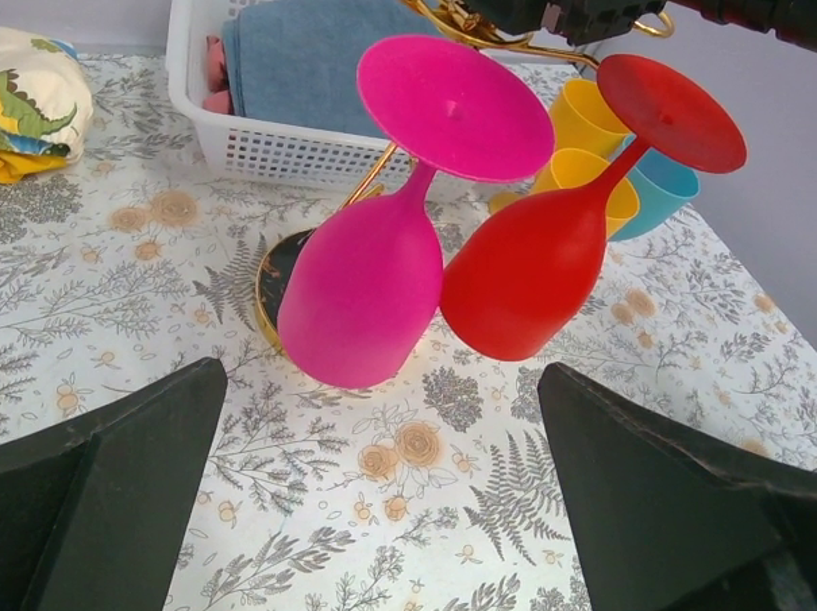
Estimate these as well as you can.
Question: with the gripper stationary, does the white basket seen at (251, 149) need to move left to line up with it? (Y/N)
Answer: N

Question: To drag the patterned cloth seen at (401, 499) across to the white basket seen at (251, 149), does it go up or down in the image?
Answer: Up

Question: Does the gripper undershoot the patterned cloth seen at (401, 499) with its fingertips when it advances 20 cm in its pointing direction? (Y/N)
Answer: N

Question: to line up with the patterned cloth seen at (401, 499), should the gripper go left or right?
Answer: Right

